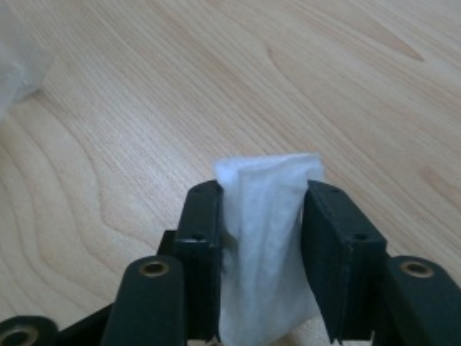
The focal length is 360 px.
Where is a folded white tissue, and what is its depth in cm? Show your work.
Position in the image: (263, 238)
Edge pixels: (269, 156), (274, 340)
Apparent span = √((274 - 269)² + (340 - 156)²) = 184 px
Physical span ≈ 4.8 cm
Depth = focal length · physical span / apparent span = 360 · 4.8 / 184 = 9.4 cm
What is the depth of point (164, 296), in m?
0.061
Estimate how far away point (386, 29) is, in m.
0.186
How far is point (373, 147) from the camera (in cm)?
15.4
